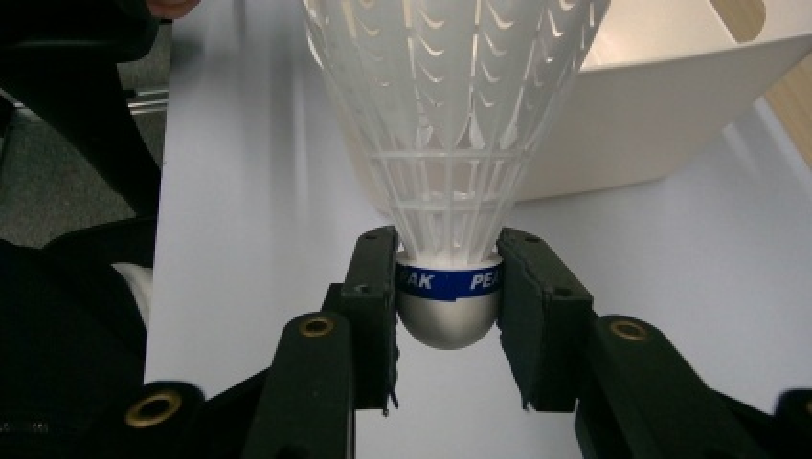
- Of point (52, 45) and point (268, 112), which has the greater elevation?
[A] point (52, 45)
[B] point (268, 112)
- A
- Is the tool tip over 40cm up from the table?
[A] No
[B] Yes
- A
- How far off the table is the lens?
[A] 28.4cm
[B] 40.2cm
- A
